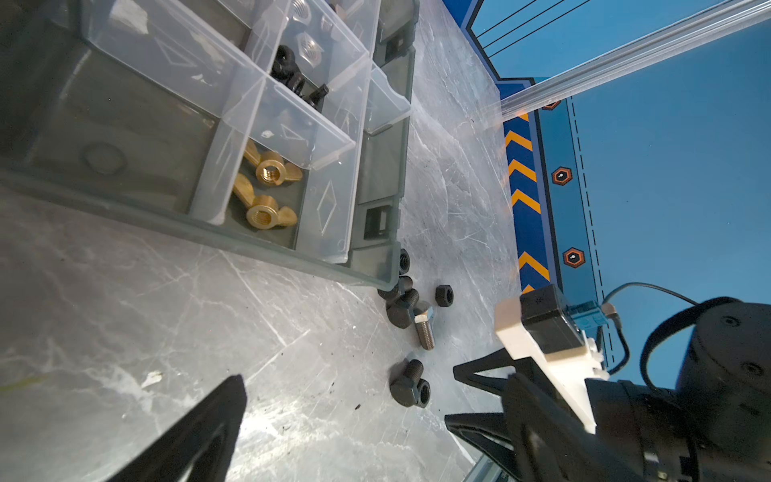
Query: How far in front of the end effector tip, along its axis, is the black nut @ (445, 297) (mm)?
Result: 208
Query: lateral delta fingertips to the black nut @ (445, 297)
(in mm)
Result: 91 right
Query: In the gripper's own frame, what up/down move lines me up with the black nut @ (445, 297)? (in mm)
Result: 129 down
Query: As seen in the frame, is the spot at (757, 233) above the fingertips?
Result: yes
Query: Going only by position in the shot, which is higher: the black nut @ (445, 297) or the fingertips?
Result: the black nut @ (445, 297)
